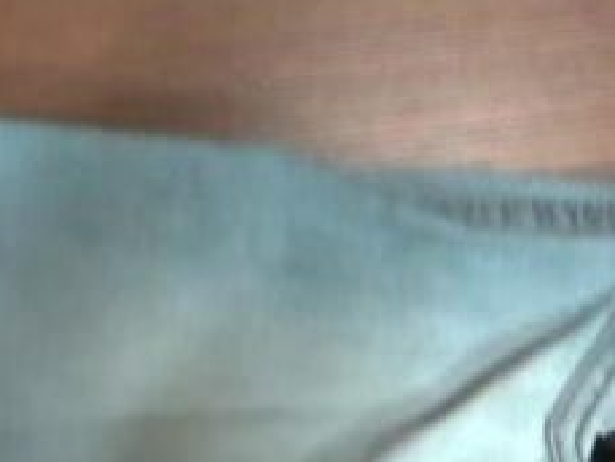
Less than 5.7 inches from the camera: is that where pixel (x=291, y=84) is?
No

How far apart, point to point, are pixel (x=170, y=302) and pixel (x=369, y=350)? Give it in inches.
2.9 inches

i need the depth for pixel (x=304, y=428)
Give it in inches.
12.5 inches

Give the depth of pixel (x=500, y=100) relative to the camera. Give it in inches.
12.7 inches

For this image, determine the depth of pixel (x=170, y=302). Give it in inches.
12.5 inches

